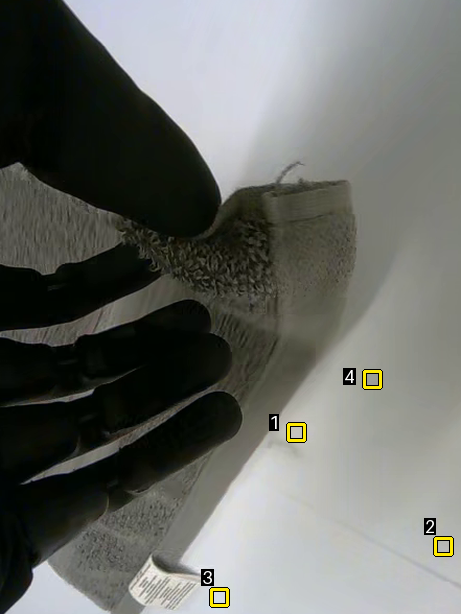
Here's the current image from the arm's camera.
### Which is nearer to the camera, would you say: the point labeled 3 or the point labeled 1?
The point labeled 1

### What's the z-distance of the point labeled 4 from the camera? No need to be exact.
~8 inches

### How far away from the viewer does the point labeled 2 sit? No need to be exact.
~8 inches

